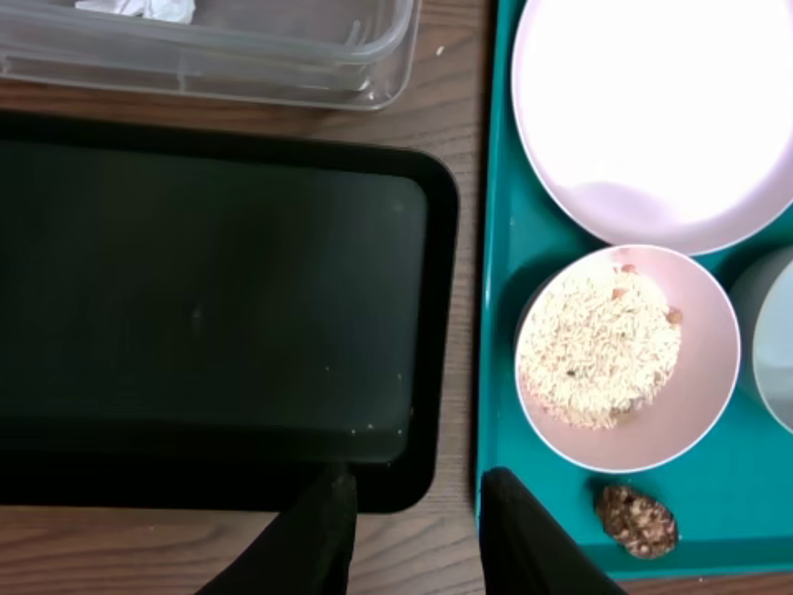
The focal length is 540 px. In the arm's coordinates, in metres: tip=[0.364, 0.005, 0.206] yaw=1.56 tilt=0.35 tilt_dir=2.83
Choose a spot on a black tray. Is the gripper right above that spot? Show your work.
Black tray: at (45, 415)
Spot straight below the gripper: (376, 315)
Error right in the picture ≈ -0.180 m
Error up in the picture ≈ -0.056 m
Picture right, in the arm's axes = (cos(yaw), sin(yaw)) = (cos(1.56), sin(1.56)) = (0.011, 1.000)
Picture up, in the arm's axes = (-sin(yaw), cos(yaw)) = (-1.000, 0.011)
Move = error right × picture right + error up × picture up = -0.180 × (0.011, 1.000) + (-0.056) × (-1.000, 0.011) = (0.054, -0.181) m
Goal = tip + move = (0.364, 0.005) + (0.054, -0.181) = (0.418, -0.176) m
Distance to move = √(0.054² + (-0.181)²) = 0.189 m
Lined up (within 0.02 m)? 0.189 ≥ 0.02, so no
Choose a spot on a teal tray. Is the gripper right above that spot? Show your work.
Teal tray: at (772, 513)
Spot straight below the gripper: (376, 315)
Error right in the picture ≈ 0.260 m
Error up in the picture ≈ -0.133 m
Picture right, in the arm's axes = (cos(yaw), sin(yaw)) = (cos(1.56), sin(1.56)) = (0.011, 1.000)
Picture up, in the arm's axes = (-sin(yaw), cos(yaw)) = (-1.000, 0.011)
Move = error right × picture right + error up × picture up = 0.260 × (0.011, 1.000) + (-0.133) × (-1.000, 0.011) = (0.136, 0.259) m
Goal = tip + move = (0.364, 0.005) + (0.136, 0.259) = (0.500, 0.264) m
Distance to move = √(0.136² + 0.259²) = 0.293 m
Lined up (within 0.02 m)? 0.293 ≥ 0.02, so no
